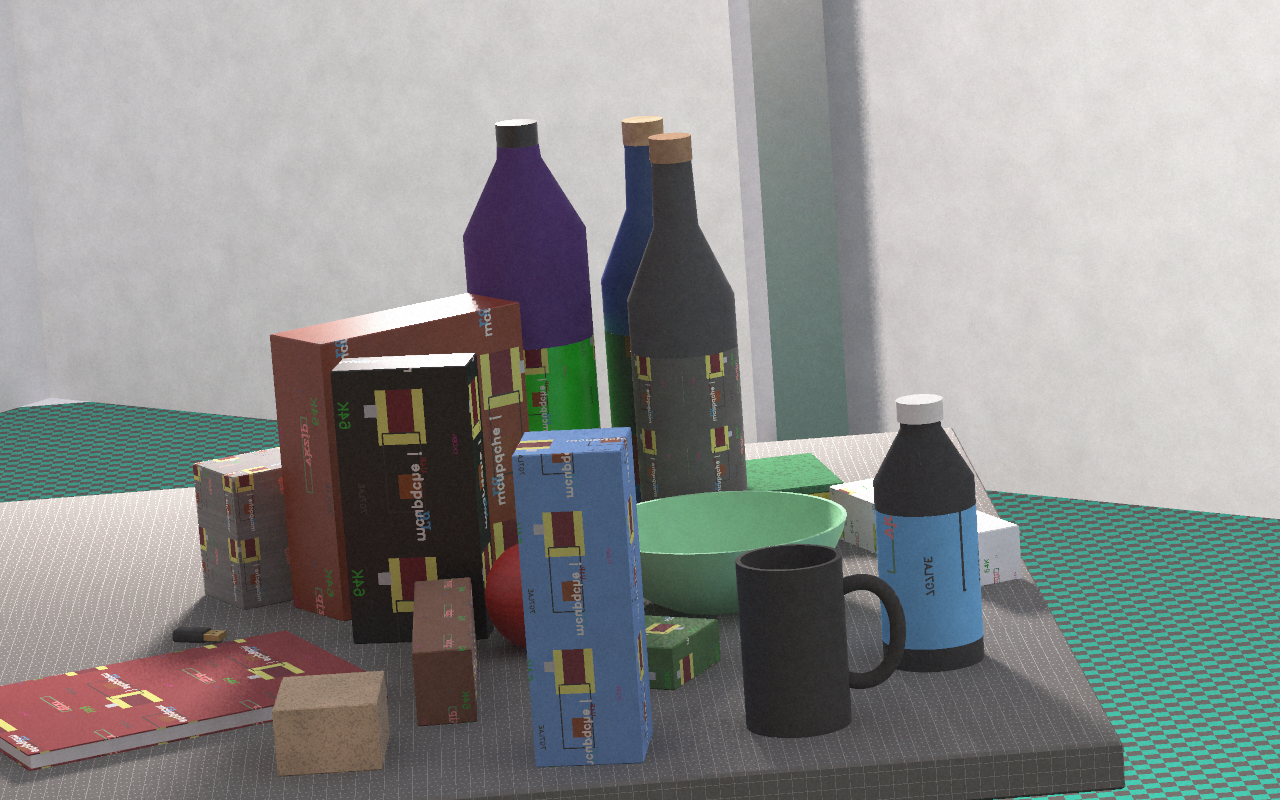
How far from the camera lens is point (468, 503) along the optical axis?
3.012 m

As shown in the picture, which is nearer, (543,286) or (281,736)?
(281,736)

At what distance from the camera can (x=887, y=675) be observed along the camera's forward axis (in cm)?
277.4

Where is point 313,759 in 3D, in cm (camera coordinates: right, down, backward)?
(-19.9, 21.9, -274.9)

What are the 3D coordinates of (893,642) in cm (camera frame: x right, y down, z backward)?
(15.5, 14.9, -277.0)

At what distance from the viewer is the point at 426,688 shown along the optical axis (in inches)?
111.54

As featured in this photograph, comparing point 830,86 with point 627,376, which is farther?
point 830,86

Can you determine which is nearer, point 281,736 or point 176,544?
point 281,736

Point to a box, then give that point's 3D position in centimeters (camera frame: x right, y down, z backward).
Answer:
(444,652), at (-12.2, 15.8, -282.9)

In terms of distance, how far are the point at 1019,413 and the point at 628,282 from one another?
10.500 ft

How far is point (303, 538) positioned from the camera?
3126 millimetres

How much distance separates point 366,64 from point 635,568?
4320mm

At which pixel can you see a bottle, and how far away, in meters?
[683, 344], 3.155 meters

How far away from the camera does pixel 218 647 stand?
3.020 m

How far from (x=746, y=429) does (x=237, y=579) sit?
3.566 metres

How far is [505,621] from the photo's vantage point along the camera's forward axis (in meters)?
2.972

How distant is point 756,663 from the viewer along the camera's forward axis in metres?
2.757

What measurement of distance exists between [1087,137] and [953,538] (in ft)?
11.221

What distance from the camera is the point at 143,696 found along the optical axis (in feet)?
9.556
